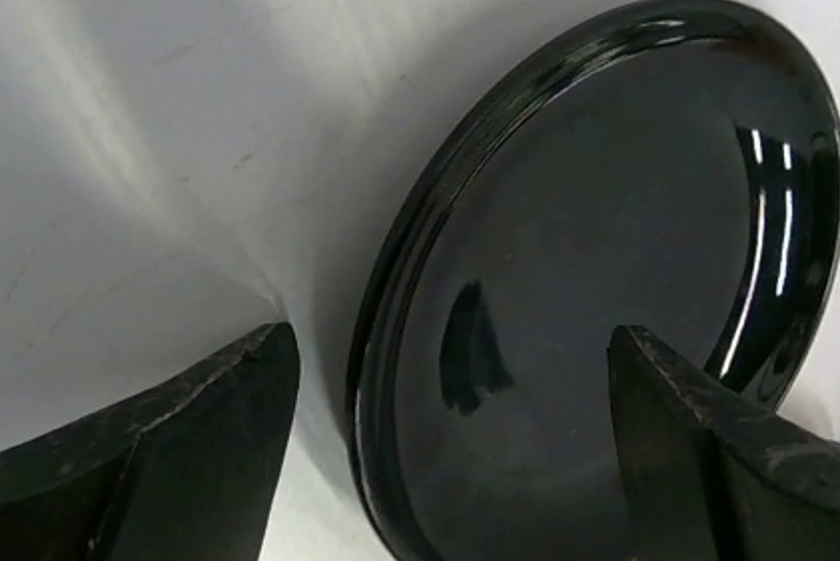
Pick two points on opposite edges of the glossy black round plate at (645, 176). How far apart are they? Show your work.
Real size ≈ 14.2 cm
Edges: (372, 520), (812, 62)
Size in the image = √((812 - 372)² + (520 - 62)²) = 635 px
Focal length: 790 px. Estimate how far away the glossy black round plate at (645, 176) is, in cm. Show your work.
Distance from the camera = focal length · real size / size in the image = 790 · 14.2 / 635 = 17.7 cm
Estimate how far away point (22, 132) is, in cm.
11.3
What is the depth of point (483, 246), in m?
0.158
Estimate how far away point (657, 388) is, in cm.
10.7
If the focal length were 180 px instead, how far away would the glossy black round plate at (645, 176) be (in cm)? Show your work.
Distance from the camera = focal length · real size / size in the image = 180 · 14.2 / 635 = 4.0 cm
